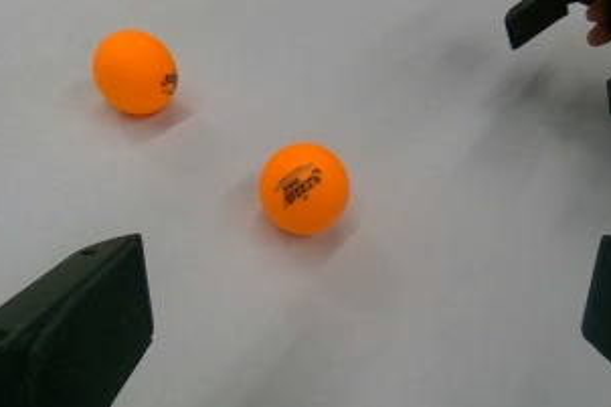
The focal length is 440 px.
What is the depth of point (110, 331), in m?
0.076
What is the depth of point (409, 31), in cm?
33.6
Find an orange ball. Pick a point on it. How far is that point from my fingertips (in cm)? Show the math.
Where the fingertips would meet: at (358, 251), depth ≈ 11.2 cm
Orange ball: at (132, 61), depth ≈ 20.7 cm
Ahead = object depth − fingertip depth = 20.7 − 11.2 = 9.5 cm
Right of the fingertips ≈ -9.8 cm
Down from the fingertips ≈ -8.8 cm
Distance = √(ahead² + right² + down²) = √(9.5² + (-9.8)² + (-8.8)²) = 16.2 cm
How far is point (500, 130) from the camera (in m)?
0.284
